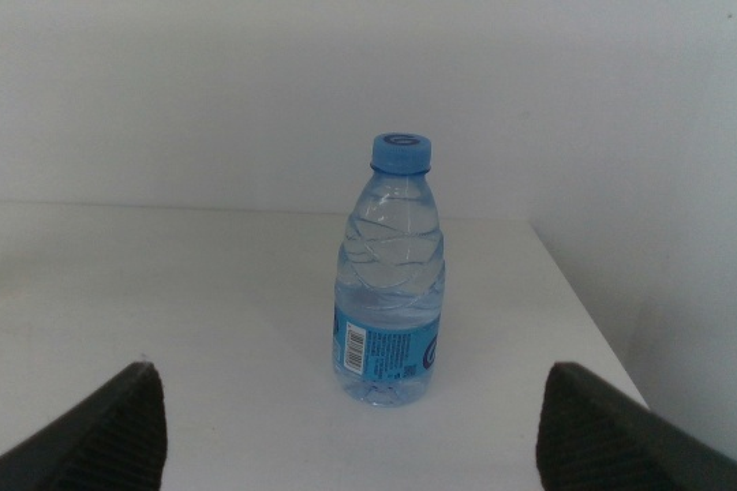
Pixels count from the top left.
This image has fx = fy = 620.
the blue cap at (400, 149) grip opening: 0.03 meters
